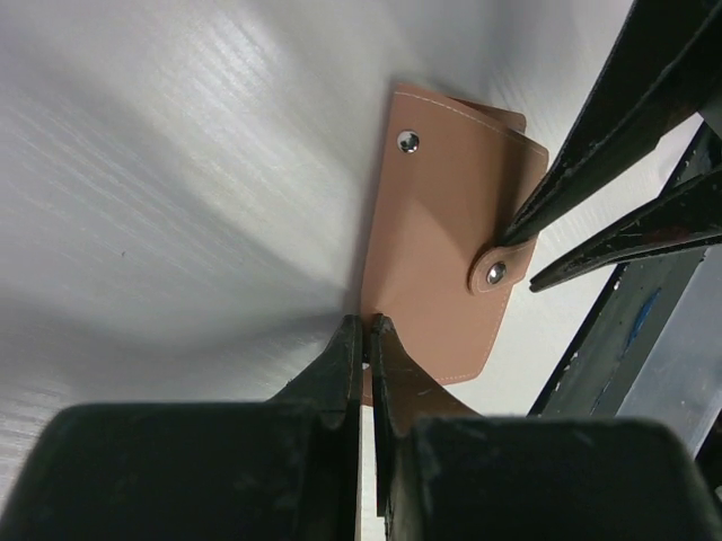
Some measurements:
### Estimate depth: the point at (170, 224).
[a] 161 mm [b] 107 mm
b

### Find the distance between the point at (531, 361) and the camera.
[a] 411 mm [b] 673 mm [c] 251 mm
c

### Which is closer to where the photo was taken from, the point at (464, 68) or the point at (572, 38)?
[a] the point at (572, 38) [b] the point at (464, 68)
b

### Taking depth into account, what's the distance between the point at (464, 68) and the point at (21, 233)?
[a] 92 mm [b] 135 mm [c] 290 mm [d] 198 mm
b

